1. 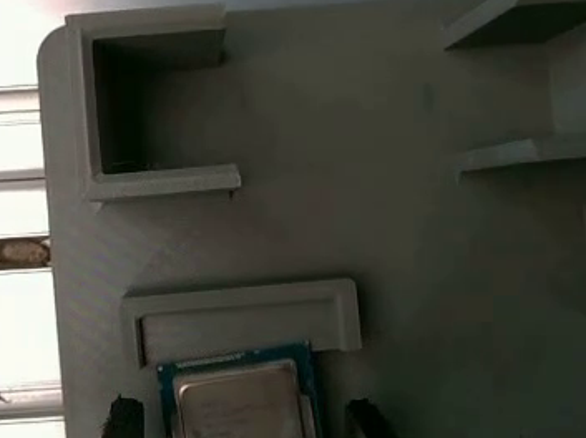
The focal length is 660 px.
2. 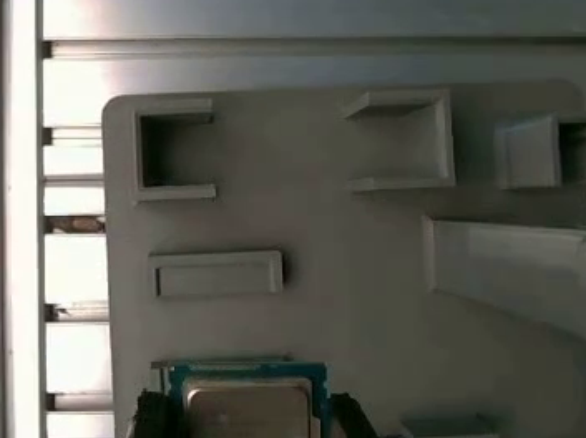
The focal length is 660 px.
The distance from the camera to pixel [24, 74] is 28.1 cm.
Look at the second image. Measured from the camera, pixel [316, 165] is 29.6 cm away.
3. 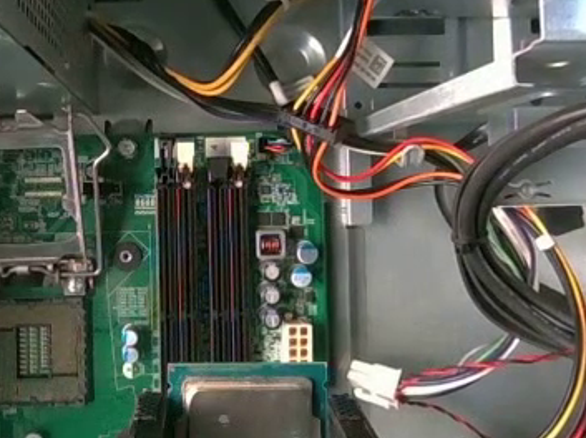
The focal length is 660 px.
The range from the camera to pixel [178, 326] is 25.9 cm.
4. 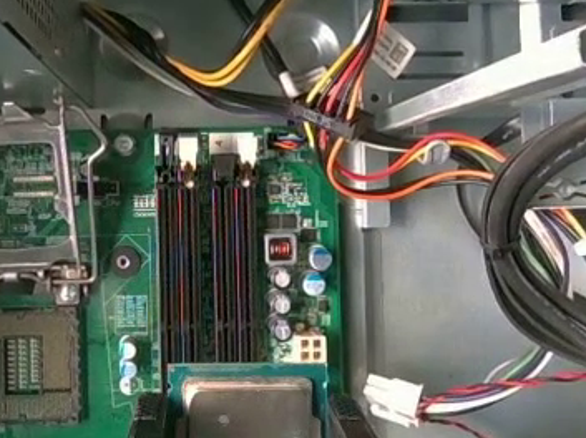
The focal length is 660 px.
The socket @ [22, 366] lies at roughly 23.3 cm from the camera.
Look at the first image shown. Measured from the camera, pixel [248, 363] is 16.2 cm away.
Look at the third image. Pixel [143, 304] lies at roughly 26.1 cm from the camera.
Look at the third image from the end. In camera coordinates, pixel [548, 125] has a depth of 27.2 cm.
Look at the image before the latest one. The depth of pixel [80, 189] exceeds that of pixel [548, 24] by 11.1 cm.
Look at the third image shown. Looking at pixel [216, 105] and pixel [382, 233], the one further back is pixel [382, 233].
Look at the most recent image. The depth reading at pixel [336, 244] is 25.3 cm.
